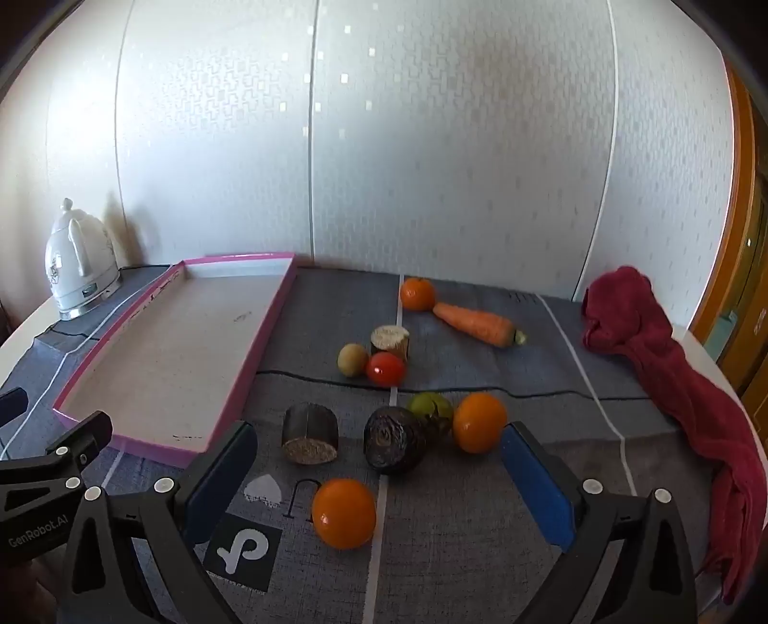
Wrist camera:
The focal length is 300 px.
Can you work out the 3D position of the dark beet relative to the camera? Please use x right, y down, z forward and give the numbers in cm.
(0.9, 6.0, 16.1)
What translation vector, in cm, points from the camera to the carrot? Axes: x right, y down, z forward.
(9.7, -1.0, 27.4)
